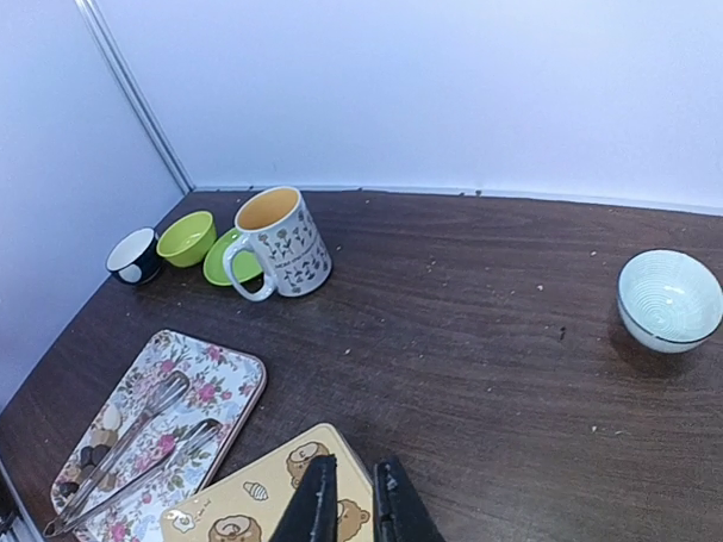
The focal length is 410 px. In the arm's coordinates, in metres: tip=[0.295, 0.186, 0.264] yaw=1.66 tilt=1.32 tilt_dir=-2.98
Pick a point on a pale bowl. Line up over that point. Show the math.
Pale bowl: pixel (669, 298)
Going straight down, the gripper lands: below the image
Offset right in the image ≈ 0.269 m
Offset up in the image ≈ 0.178 m
Image right, in the arm's axes = (cos(yaw), sin(yaw)) = (cos(1.66), sin(1.66)) = (-0.089, 0.996)
Image up, in the arm's axes = (-sin(yaw), cos(yaw)) = (-0.996, -0.089)
Move = offset right · image right + offset up · image up = 0.269 · (-0.089, 0.996) + 0.178 · (-0.996, -0.089) = (-0.201, 0.252) m
Goal = tip + move = (0.295, 0.186) + (-0.201, 0.252) = (0.094, 0.438) m
Distance to move = √((-0.201)² + 0.252²) = 0.322 m
Lined up already (within 0.02 m)? 0.322 ≥ 0.02, so no
